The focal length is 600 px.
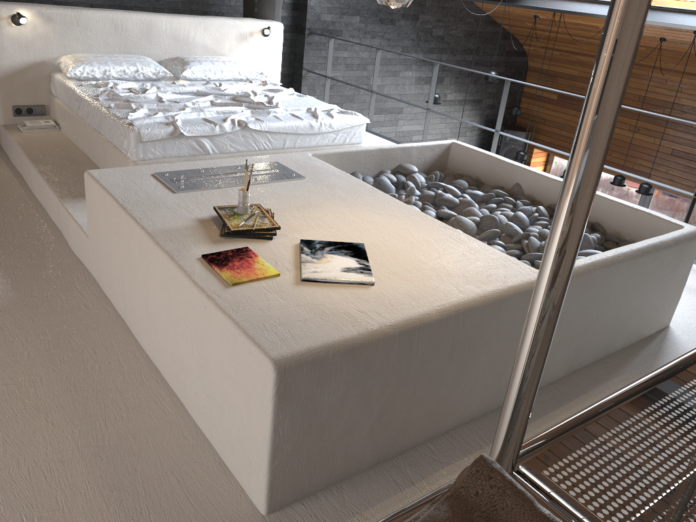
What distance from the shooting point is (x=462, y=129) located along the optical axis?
10.1m

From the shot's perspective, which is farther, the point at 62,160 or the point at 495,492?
the point at 62,160

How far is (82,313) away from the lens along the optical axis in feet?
9.33

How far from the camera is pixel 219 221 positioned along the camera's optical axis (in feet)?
8.34

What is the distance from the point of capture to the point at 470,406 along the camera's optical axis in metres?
2.39

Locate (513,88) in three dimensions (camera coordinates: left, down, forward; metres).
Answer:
(-2.87, -2.97, 10.46)

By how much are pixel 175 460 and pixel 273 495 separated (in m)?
0.41

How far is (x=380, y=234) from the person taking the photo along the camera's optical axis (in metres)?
2.60

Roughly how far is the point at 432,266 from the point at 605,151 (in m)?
1.97

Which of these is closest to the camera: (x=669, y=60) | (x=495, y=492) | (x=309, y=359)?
(x=495, y=492)

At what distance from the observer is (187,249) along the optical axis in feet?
7.39

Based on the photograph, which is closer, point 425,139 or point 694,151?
point 425,139

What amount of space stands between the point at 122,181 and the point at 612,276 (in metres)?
2.30

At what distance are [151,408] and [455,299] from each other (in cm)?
122

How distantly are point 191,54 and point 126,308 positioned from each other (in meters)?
3.52

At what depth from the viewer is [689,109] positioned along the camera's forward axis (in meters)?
8.50

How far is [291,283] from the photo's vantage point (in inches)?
82.5

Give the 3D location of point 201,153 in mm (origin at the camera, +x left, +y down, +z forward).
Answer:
(939, -678, 3865)

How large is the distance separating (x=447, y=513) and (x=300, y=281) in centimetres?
179

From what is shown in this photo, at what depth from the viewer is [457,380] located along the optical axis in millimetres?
2245

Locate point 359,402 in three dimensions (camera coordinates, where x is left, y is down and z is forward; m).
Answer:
(-0.04, 0.46, 1.93)

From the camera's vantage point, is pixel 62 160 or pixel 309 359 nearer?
pixel 309 359

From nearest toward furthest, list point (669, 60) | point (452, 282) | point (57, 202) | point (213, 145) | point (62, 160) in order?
point (452, 282) → point (57, 202) → point (213, 145) → point (62, 160) → point (669, 60)
